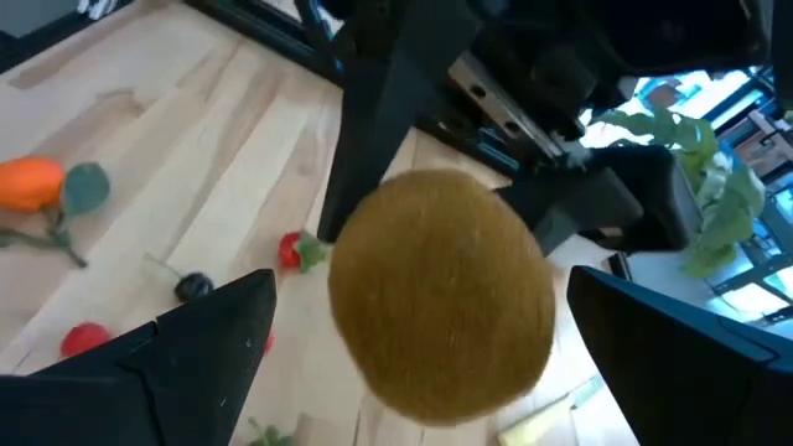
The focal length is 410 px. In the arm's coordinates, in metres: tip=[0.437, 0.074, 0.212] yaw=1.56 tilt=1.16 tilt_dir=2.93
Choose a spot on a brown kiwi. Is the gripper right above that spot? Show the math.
Brown kiwi: at (441, 284)
Going straight down, the gripper lands at: (433, 289)
Offset right in the picture ~ -0.010 m
Offset up in the picture ~ -0.013 m
Picture right, in the arm's axes = (cos(yaw), sin(yaw)) = (cos(1.56), sin(1.56)) = (0.011, 1.000)
Picture up, in the arm's axes = (-sin(yaw), cos(yaw)) = (-1.000, 0.011)
Move = offset right * picture right + offset up * picture up = -0.010 * (0.011, 1.000) + (-0.013) * (-1.000, 0.011) = (0.013, -0.010) m
Goal = tip + move = (0.437, 0.074) + (0.013, -0.010) = (0.450, 0.064) m
Length of the move = sqrt(0.013**2 + (-0.010)**2) = 0.016 m
Lined up (within 0.02 m)? 0.016 < 0.02, so yes
